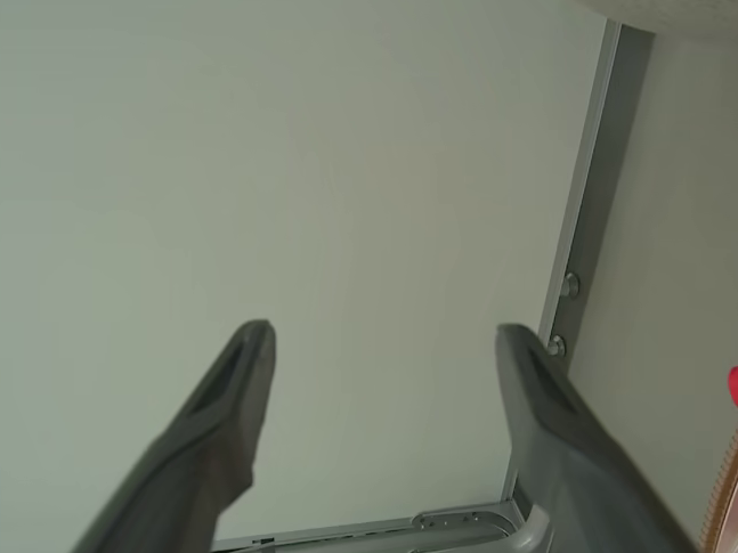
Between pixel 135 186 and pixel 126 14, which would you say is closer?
pixel 126 14

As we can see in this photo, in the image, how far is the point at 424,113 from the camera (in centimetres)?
63.4

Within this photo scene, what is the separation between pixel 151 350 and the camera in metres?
0.696

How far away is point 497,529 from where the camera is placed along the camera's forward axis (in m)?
0.898

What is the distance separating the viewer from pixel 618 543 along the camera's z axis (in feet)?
0.208

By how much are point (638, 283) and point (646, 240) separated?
0.187ft

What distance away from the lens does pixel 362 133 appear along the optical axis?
632 mm

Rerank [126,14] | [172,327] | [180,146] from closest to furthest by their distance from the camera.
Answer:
[126,14] < [180,146] < [172,327]

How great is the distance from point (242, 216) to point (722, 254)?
20.43 inches

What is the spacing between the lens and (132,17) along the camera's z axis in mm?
545

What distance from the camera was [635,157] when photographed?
70.0cm

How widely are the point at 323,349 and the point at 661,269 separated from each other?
1.413 ft

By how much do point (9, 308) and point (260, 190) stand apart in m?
0.319

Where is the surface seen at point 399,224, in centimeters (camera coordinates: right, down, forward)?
(3.8, -6.4, 68.8)

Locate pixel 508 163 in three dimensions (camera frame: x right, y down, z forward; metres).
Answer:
(0.168, -0.136, 0.679)

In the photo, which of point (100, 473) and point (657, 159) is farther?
point (100, 473)

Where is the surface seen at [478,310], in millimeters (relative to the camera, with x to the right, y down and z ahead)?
(150, 48, 766)

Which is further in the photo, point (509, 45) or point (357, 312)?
point (357, 312)

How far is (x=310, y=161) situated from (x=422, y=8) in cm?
19.8

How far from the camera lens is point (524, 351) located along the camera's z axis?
96 mm

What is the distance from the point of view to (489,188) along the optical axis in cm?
68.9

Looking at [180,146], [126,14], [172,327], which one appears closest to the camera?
[126,14]

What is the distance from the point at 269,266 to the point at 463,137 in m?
0.277
